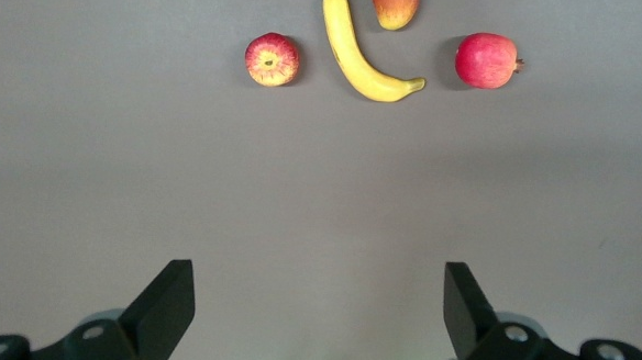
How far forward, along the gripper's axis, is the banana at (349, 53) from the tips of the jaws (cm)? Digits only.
42.8

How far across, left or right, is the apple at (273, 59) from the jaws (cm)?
left: 8.6

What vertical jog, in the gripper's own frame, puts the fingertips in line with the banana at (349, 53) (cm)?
up: 12.1

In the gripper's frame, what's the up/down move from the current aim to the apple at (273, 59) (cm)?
up: 11.1

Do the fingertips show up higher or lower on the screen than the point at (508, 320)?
higher

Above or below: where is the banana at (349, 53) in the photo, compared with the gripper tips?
above

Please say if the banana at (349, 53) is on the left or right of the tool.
right

